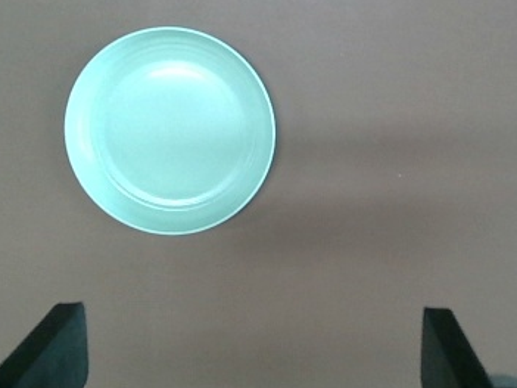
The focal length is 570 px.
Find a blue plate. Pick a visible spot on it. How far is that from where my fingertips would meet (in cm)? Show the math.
Where the fingertips would meet: pixel (259, 319), depth: about 16.4 cm
Blue plate: pixel (170, 127), depth: about 55.7 cm
Ahead = object depth - fingertip depth = 55.7 - 16.4 = 39.3 cm
Right of the fingertips: about -11.3 cm
Down from the fingertips: about -4.4 cm
Distance = sqrt(ahead^2 + right^2 + down^2) = sqrt(39.3^2 + (-11.3)^2 + (-4.4)^2) = 41.1 cm
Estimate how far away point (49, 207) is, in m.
0.57
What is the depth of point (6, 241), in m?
0.57
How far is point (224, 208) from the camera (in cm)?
54.8
